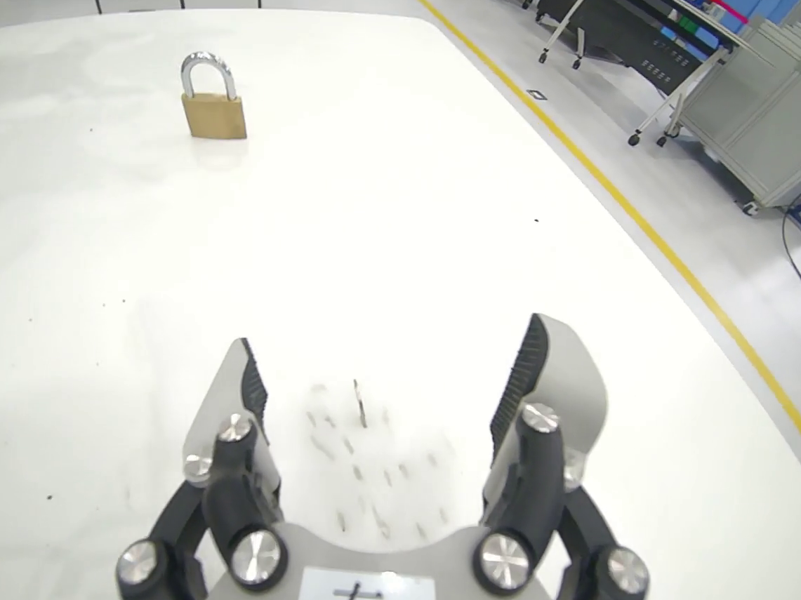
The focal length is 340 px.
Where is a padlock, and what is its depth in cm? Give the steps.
Position in the image: (213, 114)
Endpoints: (182, 101), (237, 92)
Apparent size = sqrt((237 - 182)**2 + (101 - 92)**2) = 56 px
True size ~ 4.4 cm
Depth = focal length * true size / apparent size = 340 * 4.4 / 56 = 26.7 cm
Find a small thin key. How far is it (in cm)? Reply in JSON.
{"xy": [359, 401], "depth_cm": 19.0}
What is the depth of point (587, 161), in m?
1.83
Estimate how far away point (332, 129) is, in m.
0.31
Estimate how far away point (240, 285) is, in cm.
21.4
